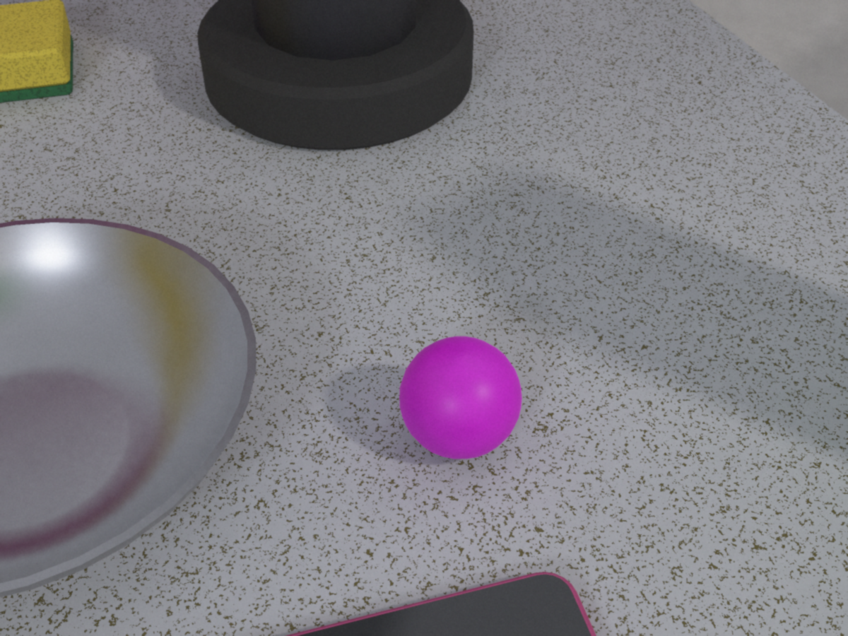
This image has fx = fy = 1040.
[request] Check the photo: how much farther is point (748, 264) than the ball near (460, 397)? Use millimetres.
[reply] Around 107 mm
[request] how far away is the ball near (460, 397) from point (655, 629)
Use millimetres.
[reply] Around 94 mm
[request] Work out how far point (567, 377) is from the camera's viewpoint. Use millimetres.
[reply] Around 401 mm
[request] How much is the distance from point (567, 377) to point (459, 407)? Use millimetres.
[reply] Around 73 mm
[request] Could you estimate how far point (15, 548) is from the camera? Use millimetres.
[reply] Around 339 mm
